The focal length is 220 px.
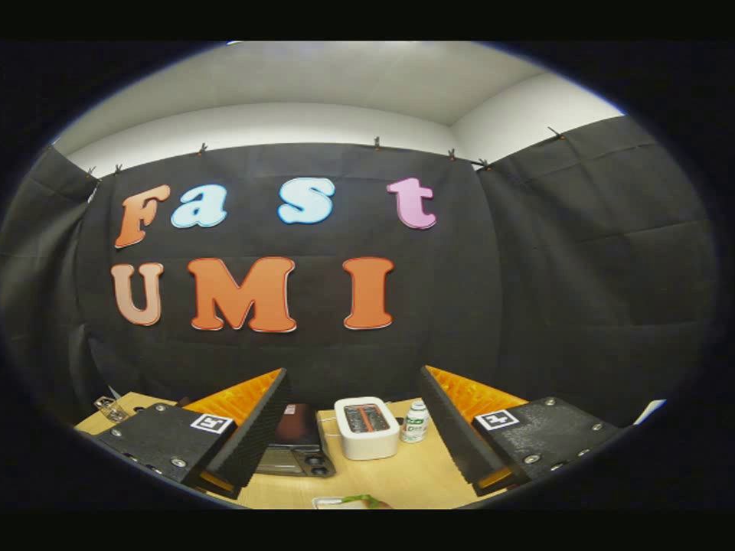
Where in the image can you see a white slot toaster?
(366, 428)

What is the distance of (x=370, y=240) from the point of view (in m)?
0.75

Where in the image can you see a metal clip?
(109, 409)

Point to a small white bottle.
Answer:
(415, 422)

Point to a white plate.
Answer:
[329,503]

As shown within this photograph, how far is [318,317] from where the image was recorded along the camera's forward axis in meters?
0.69

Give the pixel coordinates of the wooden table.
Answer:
(409, 478)

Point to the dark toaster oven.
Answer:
(297, 448)

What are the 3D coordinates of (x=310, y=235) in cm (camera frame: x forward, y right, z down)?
(68.4, -18.7, -13.2)

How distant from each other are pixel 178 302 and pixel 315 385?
0.61m

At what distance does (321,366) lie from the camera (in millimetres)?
682

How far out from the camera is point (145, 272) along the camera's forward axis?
0.47m

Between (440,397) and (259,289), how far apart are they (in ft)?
2.19

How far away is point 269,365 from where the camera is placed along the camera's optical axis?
63.5 cm

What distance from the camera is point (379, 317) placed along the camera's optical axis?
74.0 cm

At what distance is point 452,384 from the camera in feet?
0.37

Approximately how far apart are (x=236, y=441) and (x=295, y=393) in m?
0.72

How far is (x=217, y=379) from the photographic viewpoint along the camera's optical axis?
1.853ft

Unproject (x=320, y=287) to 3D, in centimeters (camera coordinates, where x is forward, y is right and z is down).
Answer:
(69.0, -15.6, 3.9)

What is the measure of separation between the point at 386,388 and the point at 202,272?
0.82 metres
